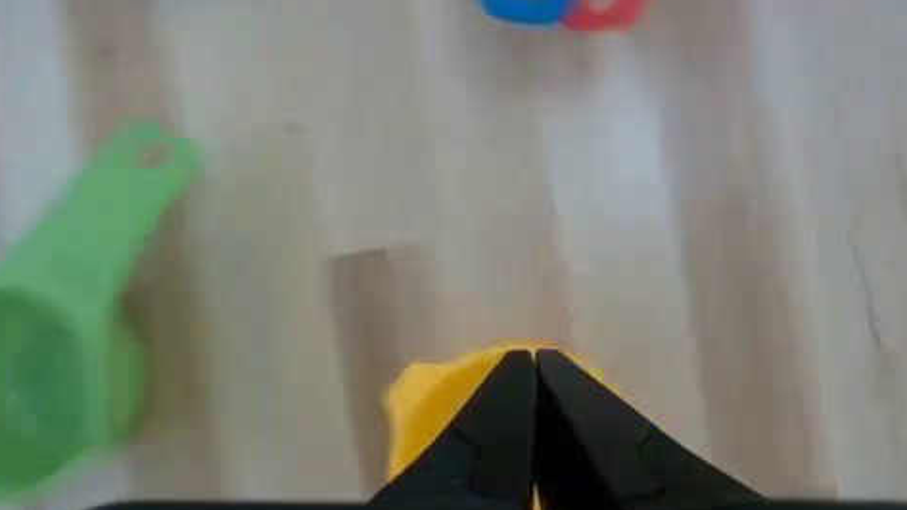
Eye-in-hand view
Considering only the image's vertical axis, to reach the green handle, which way does the green cup need to move? Answer: up
Which way must the green cup move to be centred horizontally in the photo, right or left? Answer: right
Is the green handle thinner than 7 centimeters across? Answer: yes
